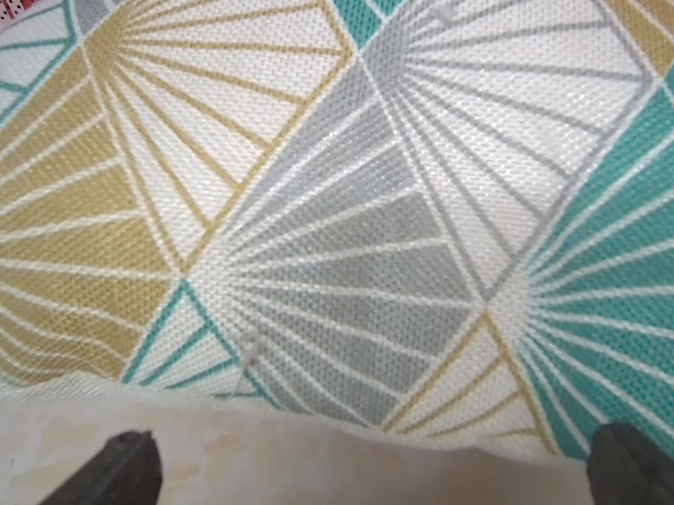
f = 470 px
**The pillow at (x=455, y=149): offset from the fingertips, in the hand frame?**
Right by 22 millimeters, then up by 43 millimeters, then forward by 56 millimeters

